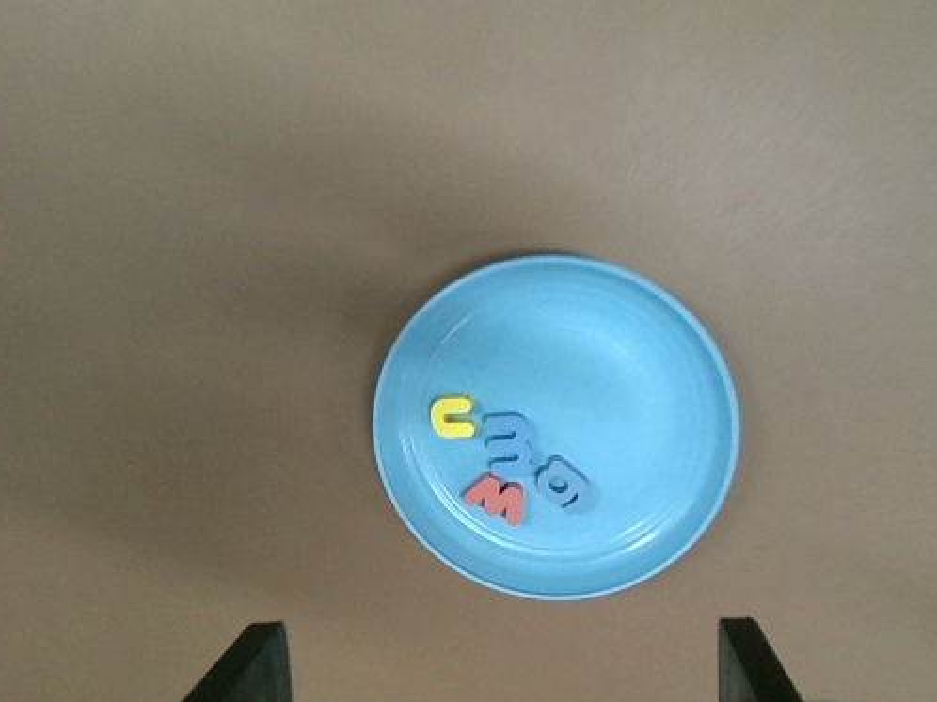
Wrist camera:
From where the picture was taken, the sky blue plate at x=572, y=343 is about 40 cm away.
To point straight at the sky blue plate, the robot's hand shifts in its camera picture up.
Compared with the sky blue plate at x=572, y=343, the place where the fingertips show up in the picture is lower.
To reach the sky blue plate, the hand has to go right.
